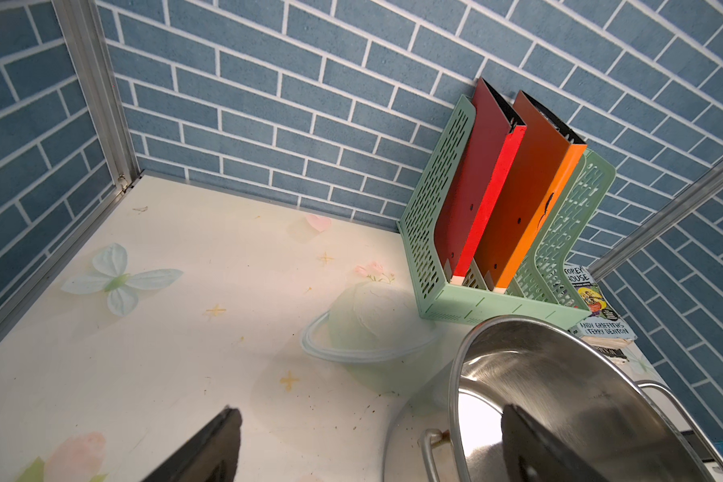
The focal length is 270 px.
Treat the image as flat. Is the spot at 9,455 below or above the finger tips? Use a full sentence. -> The spot at 9,455 appears below the finger tips in the image.
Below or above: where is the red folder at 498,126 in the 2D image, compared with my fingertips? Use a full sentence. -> In the 2D image, the red folder at 498,126 is above the fingertips.
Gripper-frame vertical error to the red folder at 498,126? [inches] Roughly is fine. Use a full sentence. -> The up/down offset of the red folder at 498,126 from the tool axis, in the tool frame, is 3in up.
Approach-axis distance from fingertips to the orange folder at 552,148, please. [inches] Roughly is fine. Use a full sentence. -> The remaining forward travel before the fingers are even with the orange folder at 552,148 is 11in.
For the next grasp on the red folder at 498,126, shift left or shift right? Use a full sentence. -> To grasp the red folder at 498,126, the jaws have to slide right.
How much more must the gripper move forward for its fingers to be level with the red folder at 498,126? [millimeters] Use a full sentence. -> The remaining forward travel before the fingers are even with the red folder at 498,126 is 291mm.
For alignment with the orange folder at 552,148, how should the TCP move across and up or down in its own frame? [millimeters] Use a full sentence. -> To line the gripper up with the orange folder at 552,148 in its own frame, it should move 224mm to the right and 52mm up.
